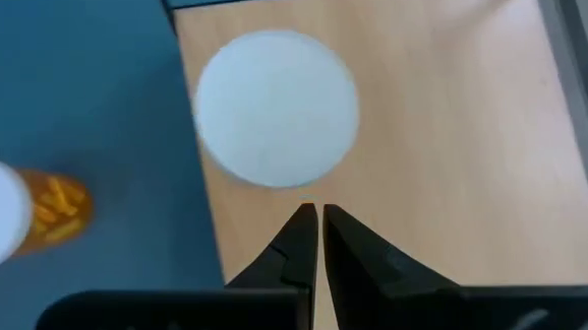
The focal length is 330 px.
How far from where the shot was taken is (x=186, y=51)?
15.3cm

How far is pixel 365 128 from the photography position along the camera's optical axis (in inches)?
6.46

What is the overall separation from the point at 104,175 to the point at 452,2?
0.215 metres

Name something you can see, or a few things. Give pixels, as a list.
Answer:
- white-capped bottle (276, 106)

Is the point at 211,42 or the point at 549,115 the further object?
the point at 549,115

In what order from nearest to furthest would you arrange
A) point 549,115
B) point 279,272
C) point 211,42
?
point 279,272 < point 211,42 < point 549,115

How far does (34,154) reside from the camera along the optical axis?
0.184 metres

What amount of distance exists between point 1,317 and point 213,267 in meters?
0.111

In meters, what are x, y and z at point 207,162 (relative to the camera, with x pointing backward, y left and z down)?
(-0.152, 0.040, -0.001)

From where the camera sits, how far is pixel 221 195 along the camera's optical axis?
0.496ft

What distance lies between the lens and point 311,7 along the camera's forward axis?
6.58 inches

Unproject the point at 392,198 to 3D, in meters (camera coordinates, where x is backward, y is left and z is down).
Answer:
(-0.162, -0.048, 0.016)

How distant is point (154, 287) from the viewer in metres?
0.185

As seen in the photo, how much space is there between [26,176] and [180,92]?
0.087 metres

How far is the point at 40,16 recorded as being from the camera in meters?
0.192

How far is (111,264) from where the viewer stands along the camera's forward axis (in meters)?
0.183

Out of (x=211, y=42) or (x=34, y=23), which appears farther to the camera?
(x=34, y=23)

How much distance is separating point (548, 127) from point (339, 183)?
12.0cm
